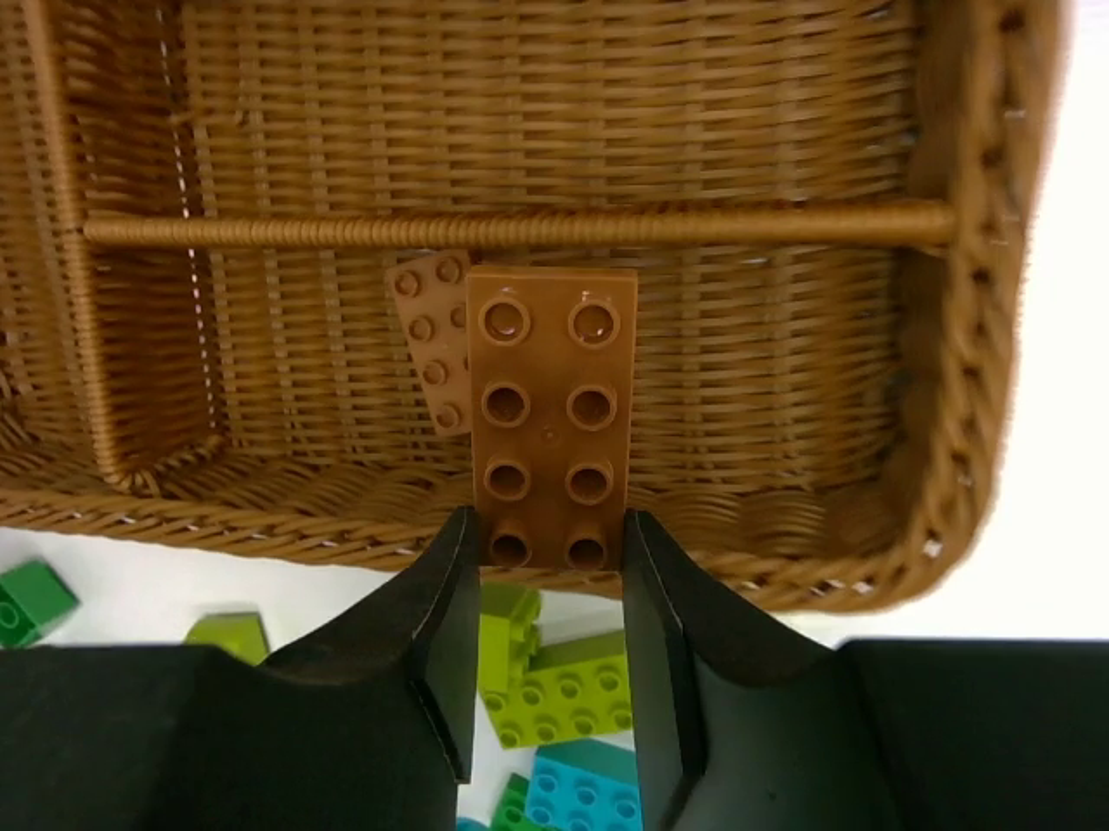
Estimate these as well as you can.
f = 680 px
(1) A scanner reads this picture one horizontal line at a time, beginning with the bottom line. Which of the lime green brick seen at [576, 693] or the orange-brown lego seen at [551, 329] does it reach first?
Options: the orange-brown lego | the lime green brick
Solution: the lime green brick
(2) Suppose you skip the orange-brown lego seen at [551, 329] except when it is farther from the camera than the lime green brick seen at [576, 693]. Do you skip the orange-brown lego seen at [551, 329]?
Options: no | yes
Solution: yes
